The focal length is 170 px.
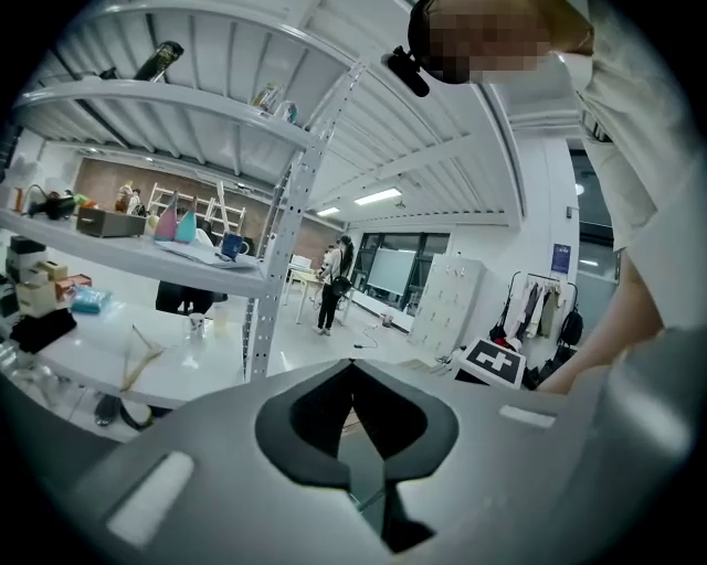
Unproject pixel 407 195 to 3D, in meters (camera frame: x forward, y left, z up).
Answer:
(3.172, -1.118, 1.735)

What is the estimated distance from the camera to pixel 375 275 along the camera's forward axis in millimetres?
5208

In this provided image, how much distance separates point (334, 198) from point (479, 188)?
3.176 metres

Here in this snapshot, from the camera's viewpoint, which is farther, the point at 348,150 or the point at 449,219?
the point at 449,219

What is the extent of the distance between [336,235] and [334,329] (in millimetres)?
3574

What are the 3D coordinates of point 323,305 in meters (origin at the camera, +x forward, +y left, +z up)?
(2.535, 0.465, -0.403)

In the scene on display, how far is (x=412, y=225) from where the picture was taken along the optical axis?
4101 mm

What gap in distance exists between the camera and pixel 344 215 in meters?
5.553

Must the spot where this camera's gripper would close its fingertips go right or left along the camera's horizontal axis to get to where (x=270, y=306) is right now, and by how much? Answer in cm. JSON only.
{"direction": "left", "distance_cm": 22.9}

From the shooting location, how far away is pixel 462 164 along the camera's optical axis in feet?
5.913

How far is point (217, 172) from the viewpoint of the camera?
2.083 ft

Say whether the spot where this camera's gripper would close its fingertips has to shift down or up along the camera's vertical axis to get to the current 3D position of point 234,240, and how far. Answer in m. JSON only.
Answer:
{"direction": "up", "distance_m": 0.197}

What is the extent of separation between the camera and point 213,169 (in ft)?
2.026

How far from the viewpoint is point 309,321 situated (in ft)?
9.323

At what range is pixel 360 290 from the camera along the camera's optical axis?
5393mm

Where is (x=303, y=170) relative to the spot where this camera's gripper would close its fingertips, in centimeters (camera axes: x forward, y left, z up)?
(27.0, 13.8, 33.7)

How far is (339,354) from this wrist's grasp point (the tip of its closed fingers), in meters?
2.165

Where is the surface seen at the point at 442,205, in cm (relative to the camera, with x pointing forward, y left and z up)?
(307.7, -185.8, 153.3)

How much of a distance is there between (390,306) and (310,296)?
219.8 centimetres

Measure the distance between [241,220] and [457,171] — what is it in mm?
5421

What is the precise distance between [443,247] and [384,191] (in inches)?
82.53

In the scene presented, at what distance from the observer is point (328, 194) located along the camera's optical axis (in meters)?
4.021

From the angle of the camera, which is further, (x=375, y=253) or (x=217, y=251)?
(x=375, y=253)

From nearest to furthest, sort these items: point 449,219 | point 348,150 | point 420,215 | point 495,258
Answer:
point 348,150, point 495,258, point 449,219, point 420,215

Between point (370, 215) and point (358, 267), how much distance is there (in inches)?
67.41

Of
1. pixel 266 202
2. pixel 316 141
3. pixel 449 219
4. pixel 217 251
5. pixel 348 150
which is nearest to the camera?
pixel 316 141

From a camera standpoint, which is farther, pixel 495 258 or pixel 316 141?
pixel 495 258
